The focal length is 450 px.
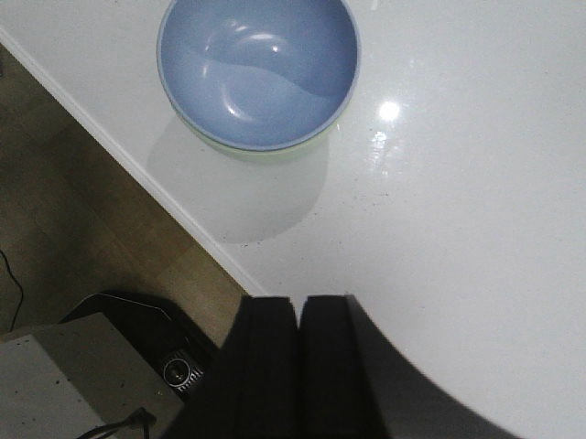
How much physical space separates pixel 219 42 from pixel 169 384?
80.0cm

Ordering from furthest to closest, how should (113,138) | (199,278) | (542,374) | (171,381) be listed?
(199,278) > (171,381) > (113,138) > (542,374)

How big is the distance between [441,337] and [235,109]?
0.23 m

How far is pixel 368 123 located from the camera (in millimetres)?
371

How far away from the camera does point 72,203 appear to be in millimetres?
1092

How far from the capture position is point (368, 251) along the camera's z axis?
336mm

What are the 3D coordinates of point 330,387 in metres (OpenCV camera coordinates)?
(0.007, 0.033, 0.083)

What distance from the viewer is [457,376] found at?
0.31m

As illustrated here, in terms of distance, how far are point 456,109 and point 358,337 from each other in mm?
327

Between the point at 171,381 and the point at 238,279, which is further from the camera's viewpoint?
the point at 171,381

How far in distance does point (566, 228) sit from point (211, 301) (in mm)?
803

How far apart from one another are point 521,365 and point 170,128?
313 millimetres

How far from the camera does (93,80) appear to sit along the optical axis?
0.38 metres

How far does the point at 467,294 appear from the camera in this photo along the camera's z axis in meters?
0.33

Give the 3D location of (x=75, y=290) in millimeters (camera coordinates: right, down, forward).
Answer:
(-484, 184, 1025)

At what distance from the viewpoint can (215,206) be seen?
0.35m

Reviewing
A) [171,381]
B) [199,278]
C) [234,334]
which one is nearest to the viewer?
[234,334]

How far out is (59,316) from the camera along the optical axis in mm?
1006

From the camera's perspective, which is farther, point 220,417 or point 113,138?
point 113,138

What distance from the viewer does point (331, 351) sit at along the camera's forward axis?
3.64 inches

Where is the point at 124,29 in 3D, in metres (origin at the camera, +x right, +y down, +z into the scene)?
(-0.145, -0.157, 0.397)

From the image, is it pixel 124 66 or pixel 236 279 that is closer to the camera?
pixel 236 279

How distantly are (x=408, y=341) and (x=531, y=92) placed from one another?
0.23 metres
